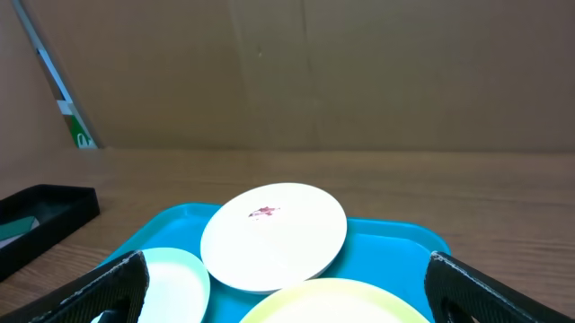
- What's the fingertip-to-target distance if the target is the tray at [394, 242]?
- 30.3 centimeters
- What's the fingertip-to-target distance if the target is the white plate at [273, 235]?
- 30.9 centimeters
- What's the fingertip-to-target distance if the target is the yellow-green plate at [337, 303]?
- 21.8 centimeters
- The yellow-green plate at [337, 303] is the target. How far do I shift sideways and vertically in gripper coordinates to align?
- right 5.0 centimeters, then down 17.1 centimeters
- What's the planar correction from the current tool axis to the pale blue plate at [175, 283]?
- left 13.0 centimeters, then down 20.3 centimeters
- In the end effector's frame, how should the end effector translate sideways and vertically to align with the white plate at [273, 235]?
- left 1.7 centimeters, then down 18.6 centimeters
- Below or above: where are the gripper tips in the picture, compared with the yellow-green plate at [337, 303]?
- above
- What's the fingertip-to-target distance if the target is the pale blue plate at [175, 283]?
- 30.0 centimeters
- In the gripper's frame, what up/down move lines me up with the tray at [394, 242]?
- down 17.0 centimeters
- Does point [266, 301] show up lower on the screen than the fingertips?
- yes
